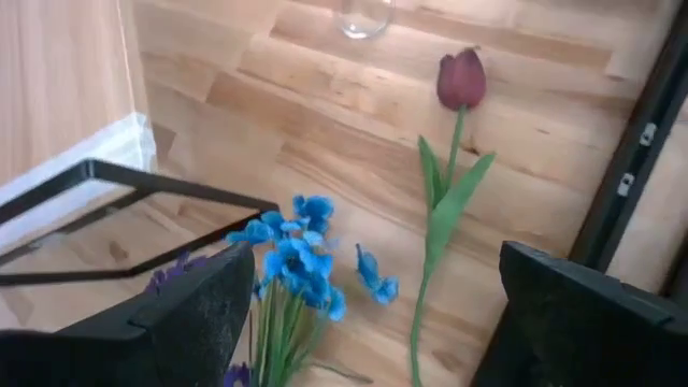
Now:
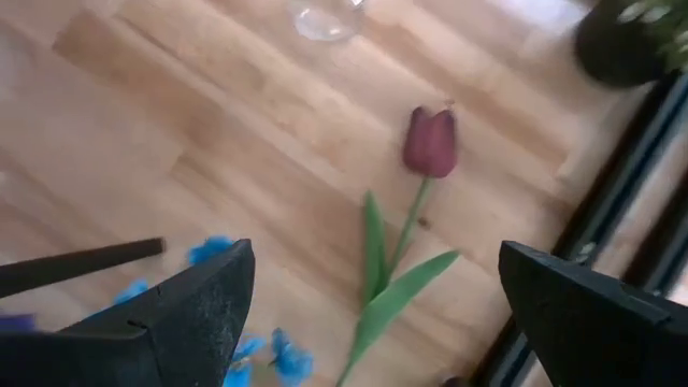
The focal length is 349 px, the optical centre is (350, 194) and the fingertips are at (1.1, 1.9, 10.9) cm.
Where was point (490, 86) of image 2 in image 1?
[513, 21]
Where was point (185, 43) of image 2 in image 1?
[275, 71]
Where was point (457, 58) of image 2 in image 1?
[477, 11]
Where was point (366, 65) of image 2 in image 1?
[402, 43]
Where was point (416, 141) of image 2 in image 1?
[444, 82]
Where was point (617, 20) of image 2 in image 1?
out of view
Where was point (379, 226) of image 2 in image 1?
[433, 161]
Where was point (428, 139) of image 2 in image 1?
[453, 75]
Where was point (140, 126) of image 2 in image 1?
[255, 134]
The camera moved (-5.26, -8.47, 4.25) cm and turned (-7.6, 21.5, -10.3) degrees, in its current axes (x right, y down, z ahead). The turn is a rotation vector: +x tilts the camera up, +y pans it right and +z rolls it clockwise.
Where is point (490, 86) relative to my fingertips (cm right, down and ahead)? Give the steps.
In image 1: (513, 21)
Lens distortion: small
Corrected for the turn = (513, 21) rotated by (7.6, -21.5, 10.3) degrees = (408, 3)
Parallax in y = 3 − 86 = -83 px
Pixels from centre = 3 − 194 = -191 px
Depth = (focal length × move down − pixels from centre × move ahead) / parallax = (349 × (-8.47) − (-191) × 4.25) / (-83) = (-2956.03 − (-811.75)) / (-83) = -2144.28 / (-83) = 25.8 cm
Right of the camera = (x − centre x) × depth / focal length = (490 − 350) × 25.8 / 349 = 10.3 cm
Down from the camera = (y − centre y) × depth / focal length = (86 − 194) × 25.8 / 349 = -8.0 cm
From the fingertips = (right, down, depth) − fingertips = (10.3, -8.0, 25.8) − (1.1, 1.9, 10.9) = (9.2, -9.9, 14.9) cm
Between the fingers? no
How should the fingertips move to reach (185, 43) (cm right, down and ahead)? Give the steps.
In image 1: (275, 71)
Lens distortion: small
Corrected for the turn = (275, 71) rotated by (7.6, -21.5, 10.3) degrees = (143, -38)
Parallax in y = -38 − 43 = -81 px
Pixels from centre = -38 − 194 = -232 px
Depth = (focal length × move down − pixels from centre × move ahead) / parallax = (349 × (-8.47) − (-232) × 4.25) / (-81) = (-2956.03 − (-986)) / (-81) = -1970.03 / (-81) = 24.3 cm
Right of the camera ≈ -11.7 cm
Down from the camera ≈ -10.6 cm
From the fingertips = (right, down, depth) − fingertips = (-11.7, -10.6, 24.3) − (1.1, 1.9, 10.9) = (-12.8, -12.5, 13.4) cm
Between the fingers? no
